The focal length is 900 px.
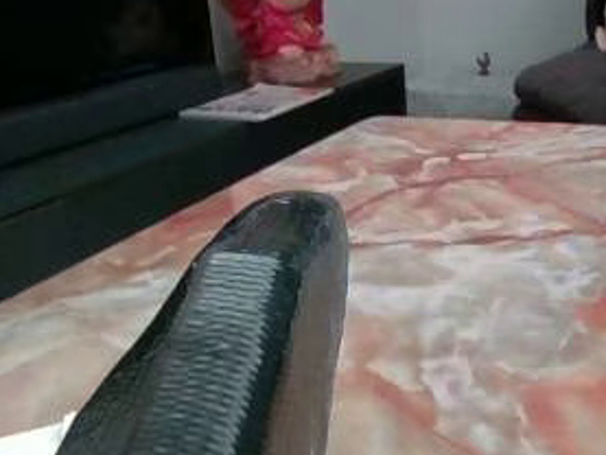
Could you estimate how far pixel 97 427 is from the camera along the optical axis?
6.7 centimetres

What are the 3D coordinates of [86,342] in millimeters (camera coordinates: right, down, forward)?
(-120, 63, 530)

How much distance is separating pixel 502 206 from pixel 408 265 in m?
0.13

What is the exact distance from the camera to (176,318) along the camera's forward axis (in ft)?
0.24

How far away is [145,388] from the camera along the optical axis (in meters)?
0.07

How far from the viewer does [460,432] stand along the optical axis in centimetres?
39.7

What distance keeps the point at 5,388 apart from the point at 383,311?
20.3 cm

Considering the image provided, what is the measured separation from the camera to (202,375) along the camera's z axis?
0.07 metres

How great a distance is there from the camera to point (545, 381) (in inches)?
16.77

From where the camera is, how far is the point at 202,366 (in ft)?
0.22

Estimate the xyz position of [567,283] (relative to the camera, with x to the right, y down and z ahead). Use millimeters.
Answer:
(160, 34, 526)

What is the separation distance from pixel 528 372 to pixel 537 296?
90 mm

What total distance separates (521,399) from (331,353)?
1.115 feet

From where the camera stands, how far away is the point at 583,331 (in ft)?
1.53

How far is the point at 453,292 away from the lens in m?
0.53

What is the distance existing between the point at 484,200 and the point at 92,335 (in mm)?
311

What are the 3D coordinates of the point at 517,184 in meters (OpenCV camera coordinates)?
(0.176, -0.035, 0.715)
